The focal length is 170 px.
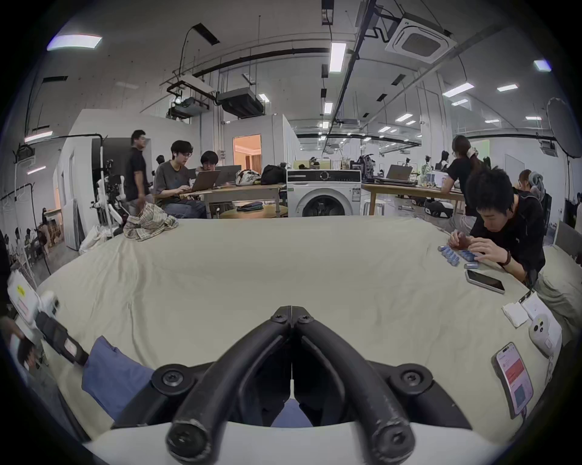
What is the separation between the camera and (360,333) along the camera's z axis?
0.780 feet

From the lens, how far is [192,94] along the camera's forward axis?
12.060 ft

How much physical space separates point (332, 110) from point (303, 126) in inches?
62.11

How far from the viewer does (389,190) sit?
117.5 cm

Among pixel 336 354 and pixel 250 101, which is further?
pixel 250 101

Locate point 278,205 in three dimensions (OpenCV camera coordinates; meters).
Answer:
(-0.113, -0.248, 1.541)

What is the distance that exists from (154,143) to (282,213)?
15.715 ft

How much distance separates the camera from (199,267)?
0.45 meters

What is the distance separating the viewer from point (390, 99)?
540.8 centimetres

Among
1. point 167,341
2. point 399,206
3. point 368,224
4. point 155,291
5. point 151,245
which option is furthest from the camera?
point 399,206

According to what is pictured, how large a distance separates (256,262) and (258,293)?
0.489 feet

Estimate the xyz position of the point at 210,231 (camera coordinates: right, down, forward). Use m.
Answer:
(-0.399, -0.008, 0.801)

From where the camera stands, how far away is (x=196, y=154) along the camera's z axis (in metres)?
5.13

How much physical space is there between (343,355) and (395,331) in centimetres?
25.7

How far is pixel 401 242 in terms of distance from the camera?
579 mm

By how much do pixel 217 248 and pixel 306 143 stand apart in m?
7.84

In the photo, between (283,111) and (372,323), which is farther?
(283,111)

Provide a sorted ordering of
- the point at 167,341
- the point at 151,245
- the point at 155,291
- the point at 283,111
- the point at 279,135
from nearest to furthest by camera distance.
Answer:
the point at 167,341 → the point at 155,291 → the point at 151,245 → the point at 279,135 → the point at 283,111

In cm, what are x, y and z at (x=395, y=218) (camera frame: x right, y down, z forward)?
(63.1, -8.9, 91.8)

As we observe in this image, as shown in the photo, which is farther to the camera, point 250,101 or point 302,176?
point 250,101

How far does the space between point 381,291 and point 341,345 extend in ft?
1.08

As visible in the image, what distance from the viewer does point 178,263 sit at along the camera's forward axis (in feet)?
1.55

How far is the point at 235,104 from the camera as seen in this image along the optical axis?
13.577 ft
